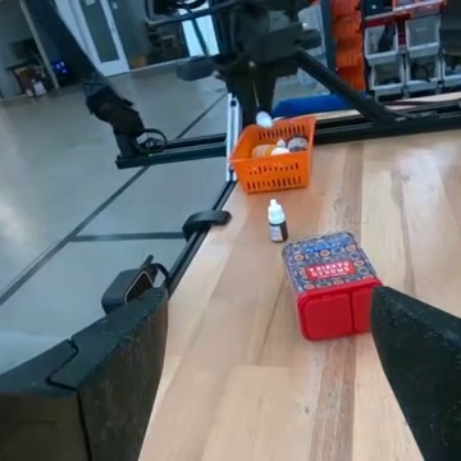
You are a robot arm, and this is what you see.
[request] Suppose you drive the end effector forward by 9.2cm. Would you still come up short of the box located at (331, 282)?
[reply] Yes.
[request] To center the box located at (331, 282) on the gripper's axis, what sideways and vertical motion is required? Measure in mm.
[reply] 68mm right / 92mm down.
